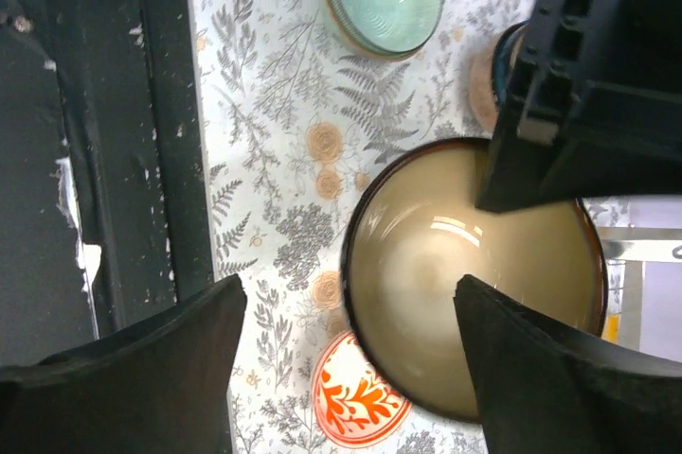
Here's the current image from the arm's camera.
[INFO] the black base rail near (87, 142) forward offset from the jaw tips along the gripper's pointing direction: 0.163 meters
